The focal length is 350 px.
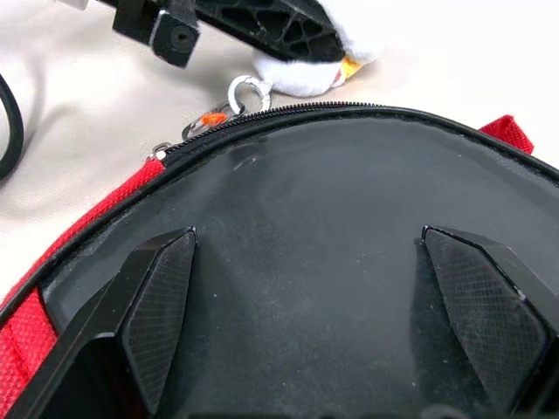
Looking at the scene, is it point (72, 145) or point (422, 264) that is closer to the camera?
point (422, 264)

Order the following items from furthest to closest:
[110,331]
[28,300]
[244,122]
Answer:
[244,122] → [28,300] → [110,331]

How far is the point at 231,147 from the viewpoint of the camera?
0.12m

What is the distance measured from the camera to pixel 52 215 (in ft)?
0.43

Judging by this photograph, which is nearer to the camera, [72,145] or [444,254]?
[444,254]

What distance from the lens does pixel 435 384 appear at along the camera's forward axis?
84 mm

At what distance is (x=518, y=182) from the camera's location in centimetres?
11.6

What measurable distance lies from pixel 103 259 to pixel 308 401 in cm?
6.4

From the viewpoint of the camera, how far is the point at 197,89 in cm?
16.2

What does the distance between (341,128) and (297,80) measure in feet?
0.14

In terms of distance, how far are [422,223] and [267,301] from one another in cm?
5.4

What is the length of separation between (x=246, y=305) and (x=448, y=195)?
0.07 m

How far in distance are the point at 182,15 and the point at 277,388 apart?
12.0 centimetres

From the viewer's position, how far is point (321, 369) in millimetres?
85

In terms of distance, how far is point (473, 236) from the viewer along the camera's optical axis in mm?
83

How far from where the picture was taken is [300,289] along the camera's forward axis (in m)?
0.10

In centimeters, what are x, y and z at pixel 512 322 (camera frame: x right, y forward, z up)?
(4.4, 6.3, -2.1)

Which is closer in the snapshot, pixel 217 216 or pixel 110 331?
pixel 110 331

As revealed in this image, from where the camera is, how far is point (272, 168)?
116 millimetres

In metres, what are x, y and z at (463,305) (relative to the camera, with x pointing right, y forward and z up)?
(0.044, 0.079, -0.022)

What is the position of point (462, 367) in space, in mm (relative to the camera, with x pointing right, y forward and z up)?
(46, 85, -39)

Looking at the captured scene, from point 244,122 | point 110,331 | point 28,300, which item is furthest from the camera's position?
point 244,122
